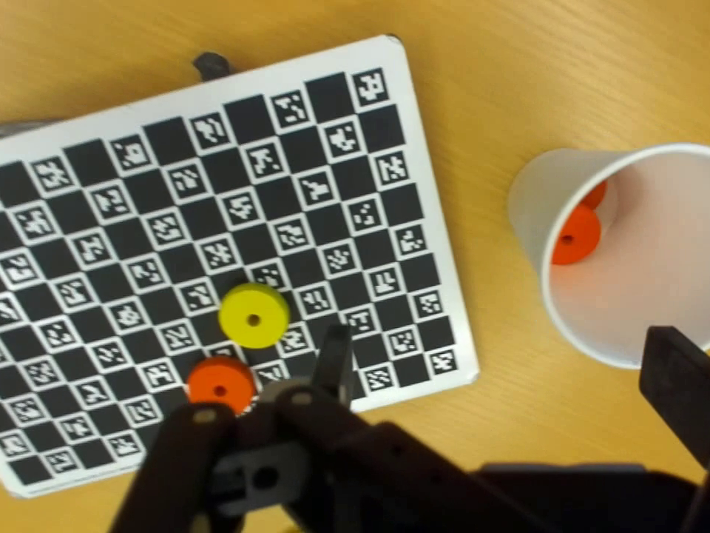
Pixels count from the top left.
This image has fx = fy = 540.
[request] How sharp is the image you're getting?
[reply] Slightly soft, but clear enough
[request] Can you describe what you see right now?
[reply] A wooden table holds a black-and-white marker board with two round discs on it, next to a white cup with more discs inside, and dark gripper parts show along the lower and right edges.
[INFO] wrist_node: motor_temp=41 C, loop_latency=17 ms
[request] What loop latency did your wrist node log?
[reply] The logged loop latency was 17 ms.
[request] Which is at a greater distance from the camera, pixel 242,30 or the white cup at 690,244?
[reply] pixel 242,30
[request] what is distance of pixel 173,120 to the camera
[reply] about 265 millimetres
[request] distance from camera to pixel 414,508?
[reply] about 79 millimetres
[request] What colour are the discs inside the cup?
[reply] Orange-red
